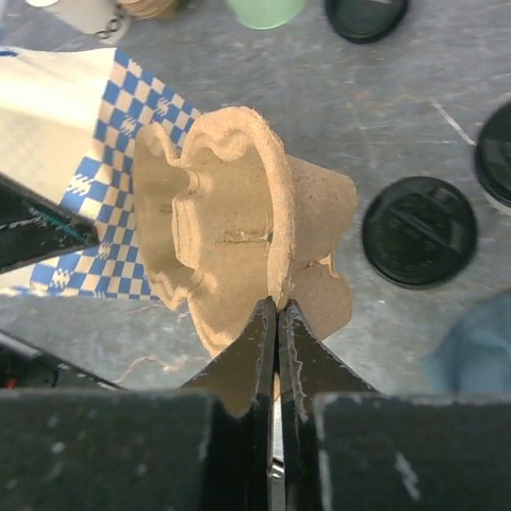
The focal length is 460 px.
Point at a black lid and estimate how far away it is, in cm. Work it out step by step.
Pixel: (418, 234)
Edge pixels: (362, 232), (476, 232)
Apparent span = 476 - 362 = 114 px
True span ≈ 8.4 cm
Distance = focal length · true span / apparent span = 460 · 8.4 / 114 = 33.9 cm
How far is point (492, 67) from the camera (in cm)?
46.1
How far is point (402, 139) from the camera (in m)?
0.484
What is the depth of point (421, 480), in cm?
3.0
